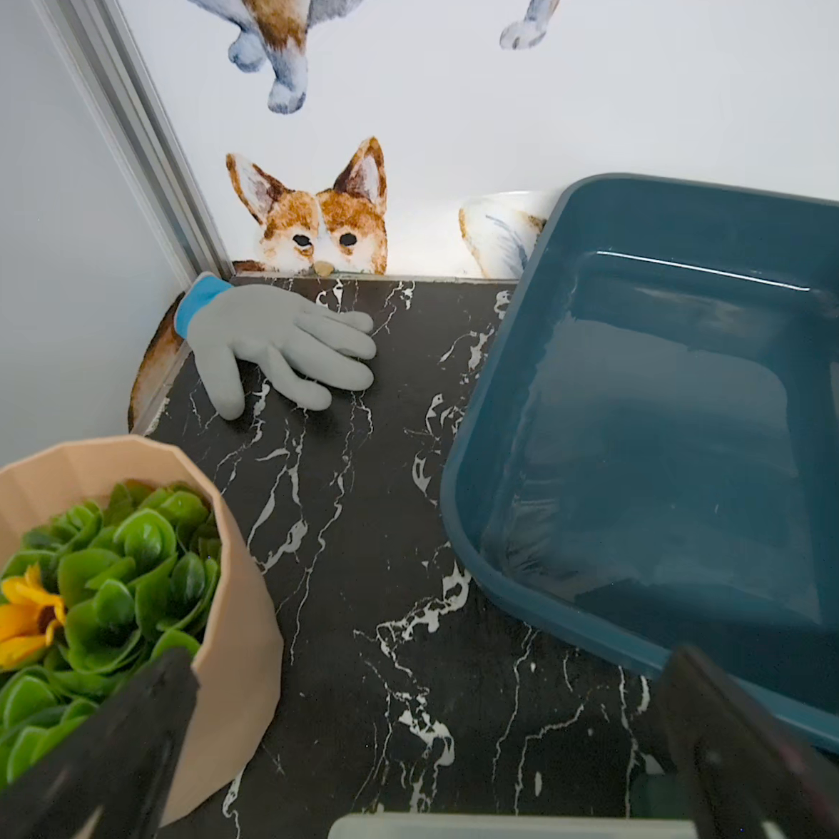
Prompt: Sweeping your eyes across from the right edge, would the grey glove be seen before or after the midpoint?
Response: After

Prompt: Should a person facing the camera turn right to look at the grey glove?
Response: Yes

